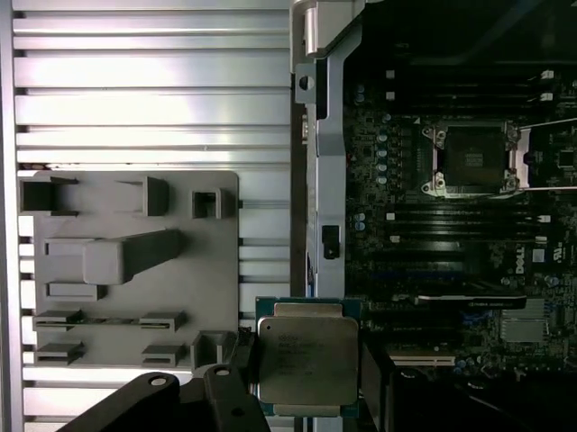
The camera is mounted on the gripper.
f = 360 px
As seen in the photo, which lies farther from the camera: pixel (151,293) or pixel (265,354)?
pixel (151,293)
Range to pixel (288,364) in inches? A rough figure will do.
around 6 in
how far pixel (526,290) from pixel (41,254)
I need it in inches. A rough figure will do.
around 20 in
Please report the distance between the lens and pixel (251,43). I need it in inches. A rough figure will do.
around 14 in
Is distance camera to pixel (526,290) smaller than 7 in?
nope
Depth estimate for pixel (494,133), please. I need it in inches. A rough figure will do.
around 14 in
Quick check: how far is pixel (251,43) from pixel (265,354) in inches? A rough figure will do.
around 13 in
